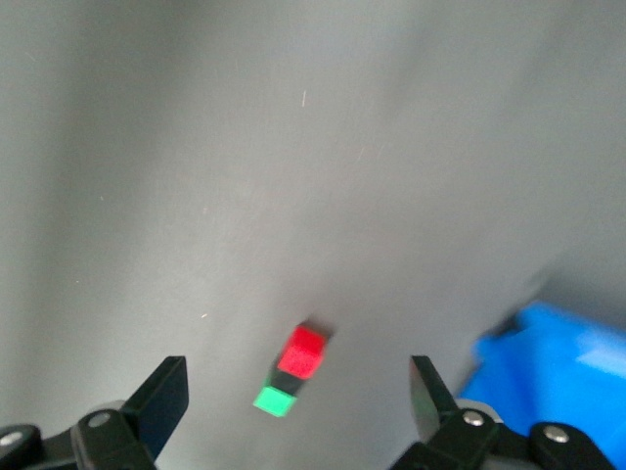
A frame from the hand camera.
The spot at x=199, y=224 is how far from the camera? Report lengths in inches. Digits only.
=> 15.2
I'd like the distance from the camera to the spot at x=454, y=217. Report lengths in inches. Digits only.
=> 14.3
What's the depth to the spot at x=413, y=184? Report lengths in inches. Digits only.
=> 13.9
Depth estimate for the spot at x=293, y=83, please. Report lengths in inches. Digits only.
=> 12.9
Estimate the camera's range to the spot at x=437, y=393. Report lengths in inches. Digits only.
=> 4.7
Looking at this photo, what's the depth of the spot at x=563, y=197? Report lengths in inches. Digits only.
=> 13.6
How far is the spot at x=201, y=113 from me, looking through this camera? Report lengths in inches. Digits only.
=> 13.5
